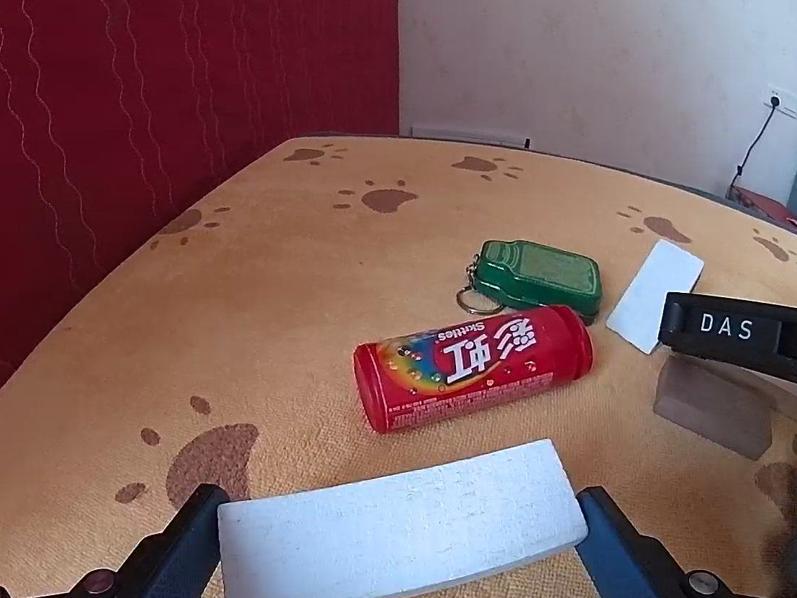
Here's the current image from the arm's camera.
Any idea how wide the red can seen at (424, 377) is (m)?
Approx. 0.031 m
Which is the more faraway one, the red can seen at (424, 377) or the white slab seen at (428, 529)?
The red can
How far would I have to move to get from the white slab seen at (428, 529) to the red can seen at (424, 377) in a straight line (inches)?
Approx. 2.4 in
